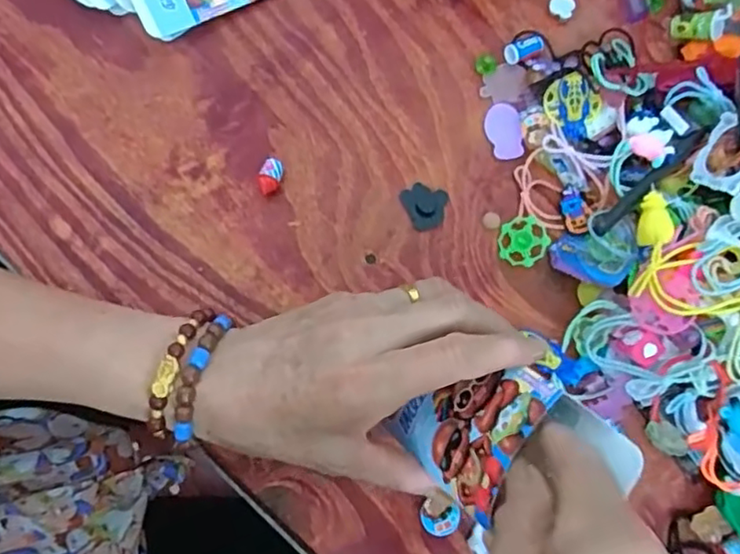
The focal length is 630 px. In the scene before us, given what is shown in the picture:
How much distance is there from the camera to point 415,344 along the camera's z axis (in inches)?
10.41

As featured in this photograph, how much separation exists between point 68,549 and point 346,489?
15.3 centimetres

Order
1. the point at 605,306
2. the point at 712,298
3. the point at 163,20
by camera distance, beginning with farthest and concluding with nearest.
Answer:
the point at 163,20 → the point at 605,306 → the point at 712,298

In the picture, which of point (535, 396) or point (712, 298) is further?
point (712, 298)

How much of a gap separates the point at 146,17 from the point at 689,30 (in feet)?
1.10

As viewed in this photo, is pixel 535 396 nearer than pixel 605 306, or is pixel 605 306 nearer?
pixel 535 396

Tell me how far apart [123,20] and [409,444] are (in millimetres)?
319

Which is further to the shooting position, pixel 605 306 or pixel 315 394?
pixel 605 306

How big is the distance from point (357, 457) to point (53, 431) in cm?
21.4

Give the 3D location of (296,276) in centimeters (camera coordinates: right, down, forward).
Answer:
(-4.3, 0.0, 36.8)

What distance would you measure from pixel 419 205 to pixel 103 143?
0.20 m

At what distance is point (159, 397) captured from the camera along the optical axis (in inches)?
10.80

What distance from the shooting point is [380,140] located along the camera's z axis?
1.280 ft

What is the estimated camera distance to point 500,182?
0.38 m

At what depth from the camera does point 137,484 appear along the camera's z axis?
37.6 cm

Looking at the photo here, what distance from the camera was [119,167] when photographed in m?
0.38

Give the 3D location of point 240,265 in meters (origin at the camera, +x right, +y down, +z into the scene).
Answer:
(-0.076, -0.007, 0.370)

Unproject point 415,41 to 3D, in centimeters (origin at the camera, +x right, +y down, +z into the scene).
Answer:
(2.9, -15.1, 40.2)

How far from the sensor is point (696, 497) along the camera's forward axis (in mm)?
349

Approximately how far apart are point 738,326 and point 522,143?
0.16 m

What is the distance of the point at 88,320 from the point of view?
293 millimetres

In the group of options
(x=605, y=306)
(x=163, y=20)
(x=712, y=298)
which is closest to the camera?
(x=712, y=298)

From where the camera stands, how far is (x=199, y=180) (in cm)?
38.2
